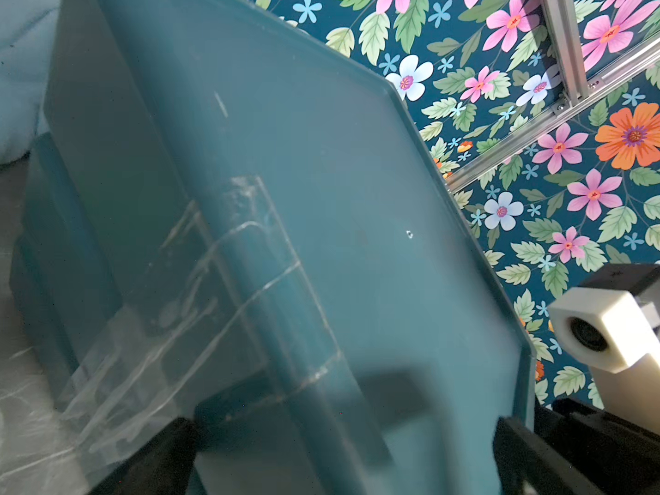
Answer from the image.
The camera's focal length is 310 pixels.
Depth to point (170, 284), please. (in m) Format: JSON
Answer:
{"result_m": 0.092}
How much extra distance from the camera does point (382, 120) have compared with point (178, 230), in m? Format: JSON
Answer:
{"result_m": 0.116}
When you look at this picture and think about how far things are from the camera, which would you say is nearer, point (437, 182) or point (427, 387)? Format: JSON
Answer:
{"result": "point (427, 387)"}
